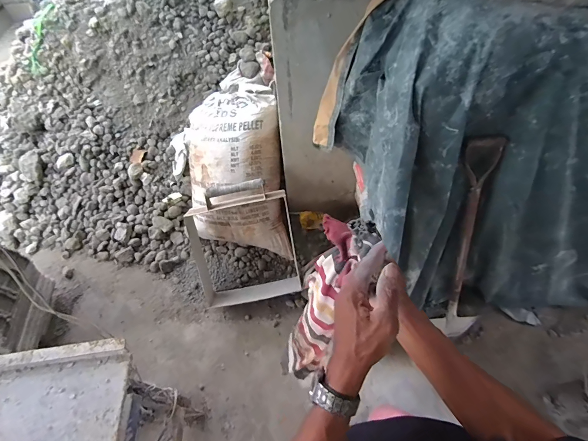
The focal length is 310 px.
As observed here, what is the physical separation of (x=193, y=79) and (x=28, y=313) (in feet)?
4.832

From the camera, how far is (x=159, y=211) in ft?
5.928

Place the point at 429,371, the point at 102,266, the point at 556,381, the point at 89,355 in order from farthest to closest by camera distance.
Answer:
the point at 102,266
the point at 556,381
the point at 89,355
the point at 429,371

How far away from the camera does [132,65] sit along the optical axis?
6.160 ft

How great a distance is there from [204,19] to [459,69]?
1592 millimetres

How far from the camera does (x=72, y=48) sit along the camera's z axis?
1.896 metres

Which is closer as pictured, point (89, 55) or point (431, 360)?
point (431, 360)

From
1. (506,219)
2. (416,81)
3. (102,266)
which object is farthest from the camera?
(102,266)

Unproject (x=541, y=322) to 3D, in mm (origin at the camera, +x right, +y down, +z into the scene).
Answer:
(1192, 489, 1483)

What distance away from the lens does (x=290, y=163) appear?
1565 mm

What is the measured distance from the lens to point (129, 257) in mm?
1786

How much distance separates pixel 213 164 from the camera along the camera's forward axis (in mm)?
1480

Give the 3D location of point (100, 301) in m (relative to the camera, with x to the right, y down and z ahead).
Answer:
(-1.040, 0.436, 1.668)

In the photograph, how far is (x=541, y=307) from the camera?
1496mm

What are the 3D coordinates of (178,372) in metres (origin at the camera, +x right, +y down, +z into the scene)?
(-0.528, 0.700, 1.420)

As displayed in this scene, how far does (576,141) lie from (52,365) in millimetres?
1450

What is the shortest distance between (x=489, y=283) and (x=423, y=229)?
525 millimetres

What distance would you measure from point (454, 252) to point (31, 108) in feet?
8.296

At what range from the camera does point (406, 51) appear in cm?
89.9

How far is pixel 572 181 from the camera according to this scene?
1.004 m

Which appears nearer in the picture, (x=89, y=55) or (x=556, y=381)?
(x=556, y=381)

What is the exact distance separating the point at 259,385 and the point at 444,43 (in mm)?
1436

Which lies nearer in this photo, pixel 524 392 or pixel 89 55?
pixel 524 392
